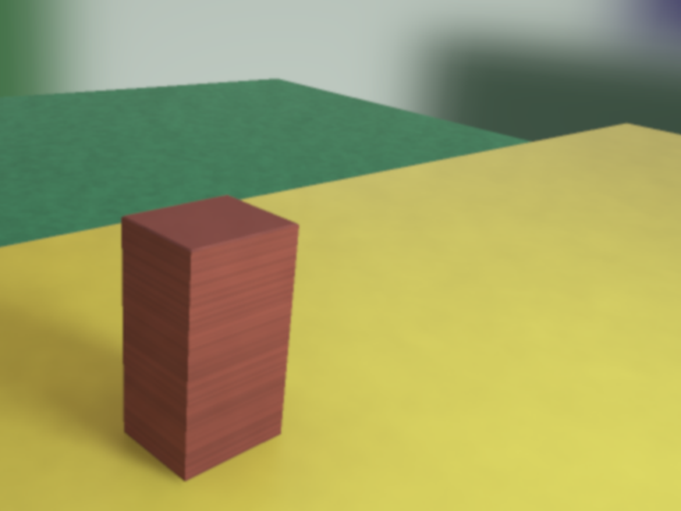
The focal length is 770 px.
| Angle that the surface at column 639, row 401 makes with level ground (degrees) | 0 |
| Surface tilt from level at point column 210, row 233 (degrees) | 0 |
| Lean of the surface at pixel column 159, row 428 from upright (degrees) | 0 |
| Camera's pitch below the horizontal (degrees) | 21 |
